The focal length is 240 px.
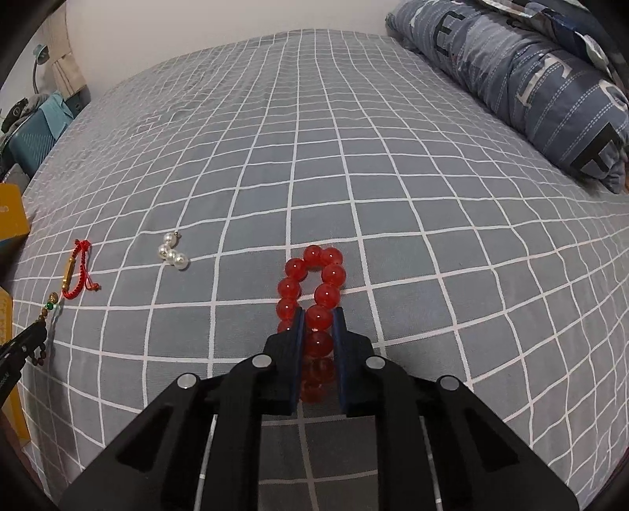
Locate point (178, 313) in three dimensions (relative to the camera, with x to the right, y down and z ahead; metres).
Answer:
(-0.094, 0.038, 0.136)

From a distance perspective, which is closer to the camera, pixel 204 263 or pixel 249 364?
pixel 249 364

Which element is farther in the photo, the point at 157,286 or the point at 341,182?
the point at 341,182

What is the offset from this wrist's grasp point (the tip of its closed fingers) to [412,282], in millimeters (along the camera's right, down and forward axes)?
(58, -20, 20)

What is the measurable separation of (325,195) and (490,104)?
1.677ft

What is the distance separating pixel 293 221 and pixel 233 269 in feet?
0.187

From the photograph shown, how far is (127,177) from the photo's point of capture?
24.0cm

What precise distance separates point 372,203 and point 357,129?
0.144 meters

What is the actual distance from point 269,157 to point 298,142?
1.69 inches

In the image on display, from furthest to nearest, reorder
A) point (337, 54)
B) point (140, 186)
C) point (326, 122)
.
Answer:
point (337, 54), point (326, 122), point (140, 186)

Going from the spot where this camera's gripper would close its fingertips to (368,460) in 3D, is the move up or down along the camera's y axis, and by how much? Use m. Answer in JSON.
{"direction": "down", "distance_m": 0.070}

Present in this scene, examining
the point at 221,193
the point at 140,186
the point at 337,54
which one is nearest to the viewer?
the point at 221,193

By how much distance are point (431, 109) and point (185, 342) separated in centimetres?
46.9

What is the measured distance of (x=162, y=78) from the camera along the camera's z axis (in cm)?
52.7

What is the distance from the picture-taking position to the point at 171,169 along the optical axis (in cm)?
23.8

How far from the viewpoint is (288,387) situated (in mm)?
64

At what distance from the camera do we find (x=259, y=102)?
352mm

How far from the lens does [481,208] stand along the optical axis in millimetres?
187

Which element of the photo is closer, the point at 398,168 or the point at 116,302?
the point at 116,302

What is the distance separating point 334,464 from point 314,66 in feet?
2.321

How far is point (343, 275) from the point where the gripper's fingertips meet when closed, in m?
0.031

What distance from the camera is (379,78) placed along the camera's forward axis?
431mm

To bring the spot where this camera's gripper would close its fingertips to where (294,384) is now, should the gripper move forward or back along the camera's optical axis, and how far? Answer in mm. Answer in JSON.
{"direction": "back", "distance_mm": 63}

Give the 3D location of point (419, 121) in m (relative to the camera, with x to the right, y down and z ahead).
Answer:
(0.144, -0.198, 0.297)

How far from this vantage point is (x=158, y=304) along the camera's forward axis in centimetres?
13.9

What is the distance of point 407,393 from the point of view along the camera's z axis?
5.8 cm

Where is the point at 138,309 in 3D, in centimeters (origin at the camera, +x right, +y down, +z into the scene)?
(-13.2, 3.8, 13.6)
